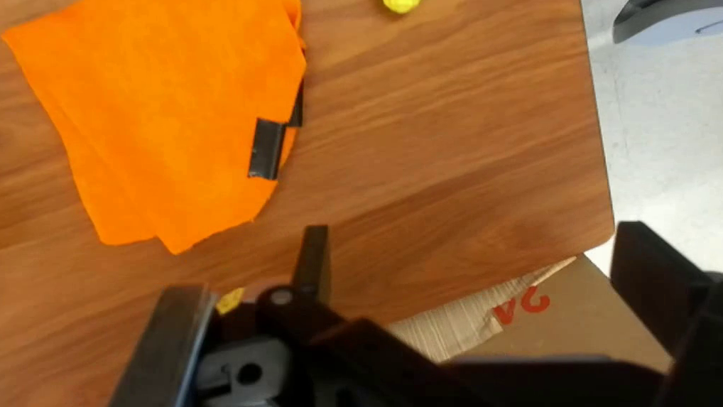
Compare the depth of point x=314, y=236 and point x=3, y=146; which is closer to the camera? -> point x=314, y=236
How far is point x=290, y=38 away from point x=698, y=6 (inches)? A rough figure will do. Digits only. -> 17
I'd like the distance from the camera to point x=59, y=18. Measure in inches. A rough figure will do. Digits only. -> 12
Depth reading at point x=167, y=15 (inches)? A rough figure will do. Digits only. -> 12
